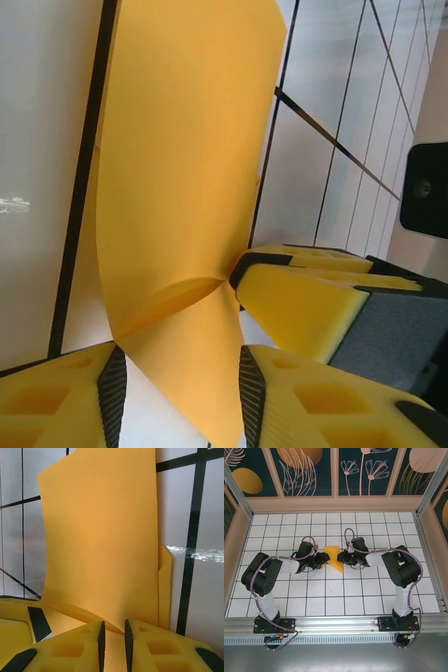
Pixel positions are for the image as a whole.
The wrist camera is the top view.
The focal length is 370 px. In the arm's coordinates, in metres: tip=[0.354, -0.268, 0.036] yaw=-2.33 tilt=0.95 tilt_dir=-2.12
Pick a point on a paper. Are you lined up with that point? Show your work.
Paper: pixel (179, 168)
Where the gripper would land if lowered straight down: (125, 334)
Offset right in the image ~ 0.027 m
Offset up in the image ~ 0.045 m
Image right, in the arm's axes = (cos(yaw), sin(yaw)) = (cos(-2.33), sin(-2.33)) = (-0.688, -0.725)
Image up, in the arm's axes = (-sin(yaw), cos(yaw)) = (0.725, -0.688)
Move = offset right * image right + offset up * image up = 0.027 * (-0.688, -0.725) + 0.045 * (0.725, -0.688) = (0.014, -0.051) m
Target = tip + move = (0.354, -0.268) + (0.014, -0.051) = (0.368, -0.319) m
Distance to move = sqrt(0.014**2 + (-0.051)**2) = 0.053 m
Lined up (within 0.02 m)? 0.053 >= 0.02, so no
